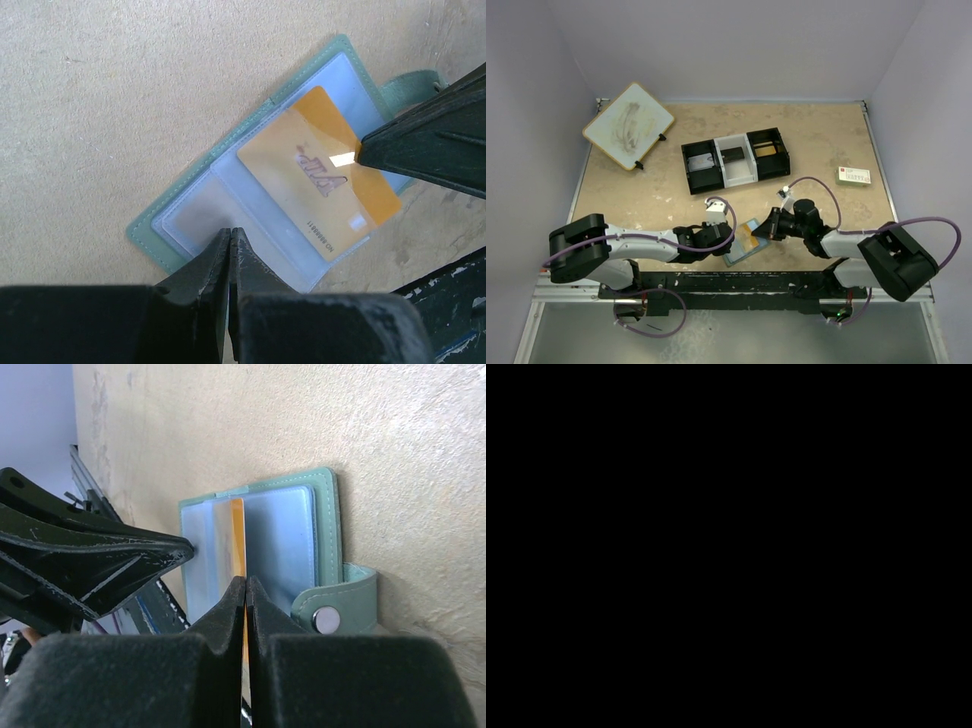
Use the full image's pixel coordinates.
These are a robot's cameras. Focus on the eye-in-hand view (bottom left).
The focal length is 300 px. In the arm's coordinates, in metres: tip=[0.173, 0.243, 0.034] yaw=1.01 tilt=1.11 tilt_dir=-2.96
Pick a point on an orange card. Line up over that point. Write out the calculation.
Orange card: pixel (237, 535)
Where the gripper would land: (269, 576)
Error right in the image ≈ -0.012 m
Error up in the image ≈ 0.022 m
Image right, in the arm's axes = (cos(yaw), sin(yaw)) = (cos(1.01), sin(1.01)) = (0.532, 0.847)
Image up, in the arm's axes = (-sin(yaw), cos(yaw)) = (-0.847, 0.532)
Move = error right × image right + error up × image up = -0.012 × (0.532, 0.847) + 0.022 × (-0.847, 0.532) = (-0.025, 0.002) m
Target = tip + move = (0.173, 0.243) + (-0.025, 0.002) = (0.148, 0.245) m
Distance to move = √((-0.025)² + 0.002²) = 0.025 m
Lined up already (within 0.02 m)? 0.025 ≥ 0.02, so no
